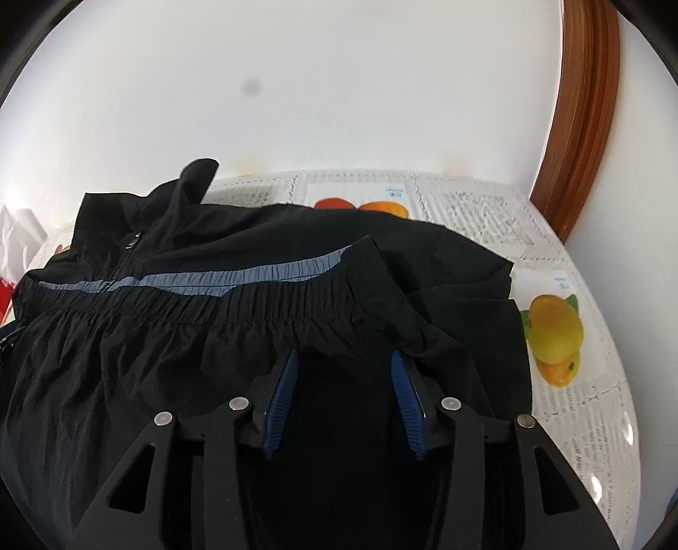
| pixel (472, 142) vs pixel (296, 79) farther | pixel (472, 142) |
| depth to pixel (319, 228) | 6.7 inches |
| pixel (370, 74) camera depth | 7.1 inches |
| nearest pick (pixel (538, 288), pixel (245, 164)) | pixel (538, 288) |
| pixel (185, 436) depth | 2.2 inches |
